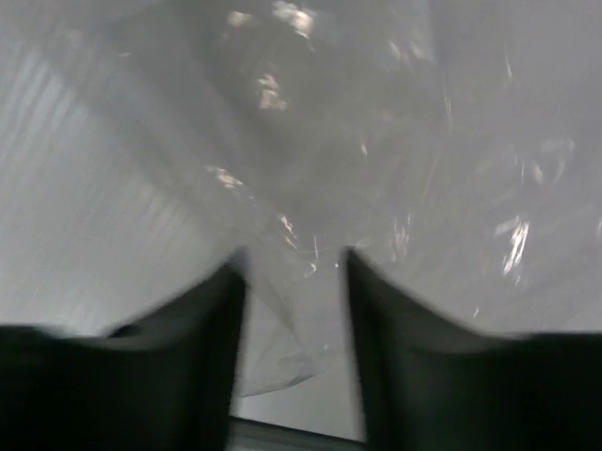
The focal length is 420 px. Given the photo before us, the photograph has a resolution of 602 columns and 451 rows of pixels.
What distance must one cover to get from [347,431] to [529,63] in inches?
11.05

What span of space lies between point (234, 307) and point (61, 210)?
0.299 ft

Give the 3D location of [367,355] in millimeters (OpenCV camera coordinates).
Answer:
(18, 36, 115)

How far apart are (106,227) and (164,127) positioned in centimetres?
5.2

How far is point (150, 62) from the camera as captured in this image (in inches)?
5.90

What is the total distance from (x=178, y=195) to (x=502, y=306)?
0.790ft

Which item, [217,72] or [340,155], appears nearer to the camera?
[217,72]

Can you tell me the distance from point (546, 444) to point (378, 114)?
16.6cm

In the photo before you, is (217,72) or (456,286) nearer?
(217,72)

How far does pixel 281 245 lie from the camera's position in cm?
21.1

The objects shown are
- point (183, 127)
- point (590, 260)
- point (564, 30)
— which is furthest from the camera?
point (590, 260)

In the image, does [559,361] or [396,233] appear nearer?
[559,361]

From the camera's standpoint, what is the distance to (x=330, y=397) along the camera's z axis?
29.4 cm

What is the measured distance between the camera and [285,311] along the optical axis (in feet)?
0.774

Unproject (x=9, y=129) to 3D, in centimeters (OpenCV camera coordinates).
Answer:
(-10.5, -3.5, 14.7)

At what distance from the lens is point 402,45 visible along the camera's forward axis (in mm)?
175

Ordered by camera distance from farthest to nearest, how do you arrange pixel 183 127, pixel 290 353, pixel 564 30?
pixel 290 353, pixel 564 30, pixel 183 127

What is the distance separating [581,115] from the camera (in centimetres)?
22.5

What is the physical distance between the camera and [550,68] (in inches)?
7.99

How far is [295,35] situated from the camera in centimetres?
16.0

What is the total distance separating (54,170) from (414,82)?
0.507ft

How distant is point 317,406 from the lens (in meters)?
0.296

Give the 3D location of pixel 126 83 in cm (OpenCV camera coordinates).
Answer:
(-6.4, -5.2, 15.1)
